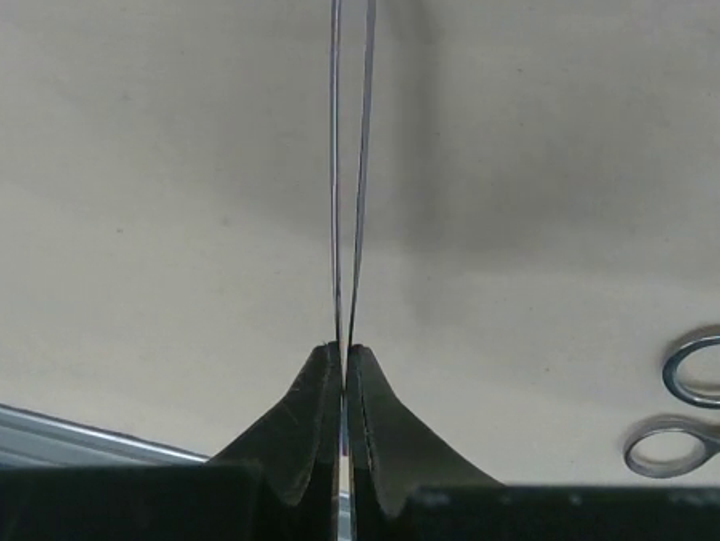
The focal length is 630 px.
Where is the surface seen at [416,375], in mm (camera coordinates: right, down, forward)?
(18, 34, 201)

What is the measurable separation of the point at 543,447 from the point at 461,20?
147 mm

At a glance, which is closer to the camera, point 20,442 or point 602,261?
point 602,261

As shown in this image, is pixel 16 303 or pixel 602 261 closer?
pixel 602 261

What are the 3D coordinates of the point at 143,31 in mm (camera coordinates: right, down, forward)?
(-48, -53, 139)

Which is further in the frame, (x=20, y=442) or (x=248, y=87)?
(x=20, y=442)

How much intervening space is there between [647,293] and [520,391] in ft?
0.174

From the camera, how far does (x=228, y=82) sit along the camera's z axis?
143mm

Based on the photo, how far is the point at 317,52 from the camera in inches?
5.25

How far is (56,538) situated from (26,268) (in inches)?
8.01

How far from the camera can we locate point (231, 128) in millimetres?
152

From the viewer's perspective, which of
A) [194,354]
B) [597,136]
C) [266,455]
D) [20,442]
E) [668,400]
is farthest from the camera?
[20,442]

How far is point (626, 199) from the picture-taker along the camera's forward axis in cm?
14.1

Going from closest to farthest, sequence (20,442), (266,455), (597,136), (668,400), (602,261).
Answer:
(266,455)
(597,136)
(602,261)
(668,400)
(20,442)

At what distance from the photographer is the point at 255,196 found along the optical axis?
165 mm

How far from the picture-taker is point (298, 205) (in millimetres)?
164

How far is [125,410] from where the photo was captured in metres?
0.261

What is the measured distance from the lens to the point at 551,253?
6.16 inches

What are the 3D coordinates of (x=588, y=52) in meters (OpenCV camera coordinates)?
(0.044, -0.042, 0.121)

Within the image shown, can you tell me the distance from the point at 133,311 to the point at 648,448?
0.175 meters

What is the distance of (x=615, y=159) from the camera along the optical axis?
0.444 ft

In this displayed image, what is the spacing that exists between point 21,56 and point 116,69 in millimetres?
25

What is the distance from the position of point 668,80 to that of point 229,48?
90mm
